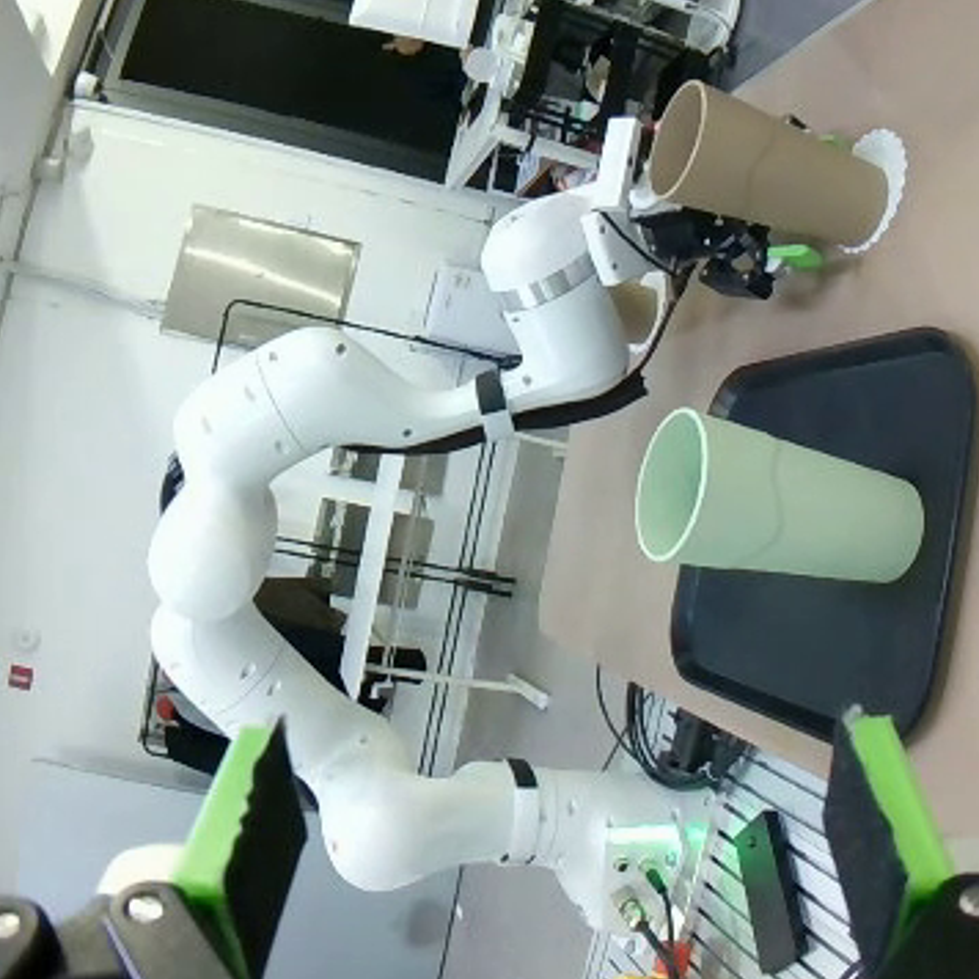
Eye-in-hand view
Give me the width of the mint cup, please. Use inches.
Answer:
~2.9 inches
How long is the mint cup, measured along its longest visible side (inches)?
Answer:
~6.9 inches
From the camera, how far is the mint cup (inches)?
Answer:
~20.1 inches
